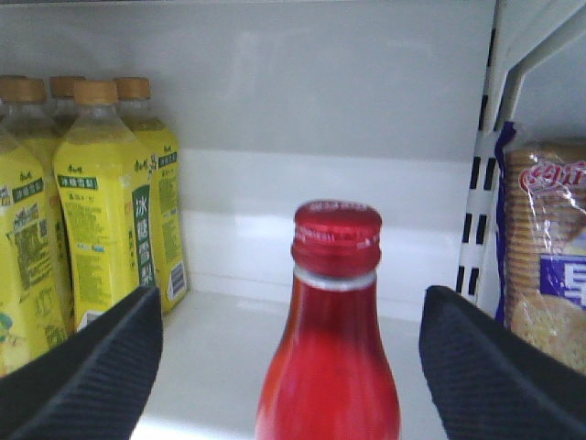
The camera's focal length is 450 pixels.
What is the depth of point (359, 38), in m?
0.380
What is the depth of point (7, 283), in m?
0.300
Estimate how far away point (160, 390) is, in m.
0.348
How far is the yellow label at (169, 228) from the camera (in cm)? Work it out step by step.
Real size ≈ 16.9 cm
Edge pixels: (155, 130), (180, 298)
Size in pixels = √((180 − 155)² + (298 − 130)²) = 170 px
Distance = focal length × real size / size in pixels = 450 × 16.9 / 170 = 44.7 cm
